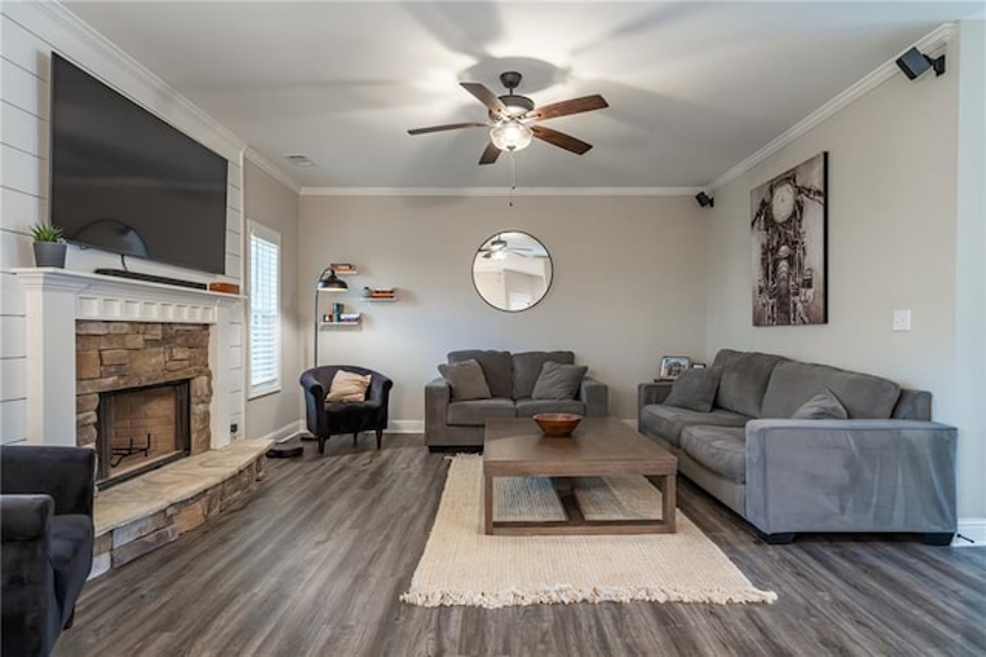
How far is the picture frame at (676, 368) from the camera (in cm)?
594.9
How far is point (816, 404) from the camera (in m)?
3.118
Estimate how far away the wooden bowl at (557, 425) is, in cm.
355.5
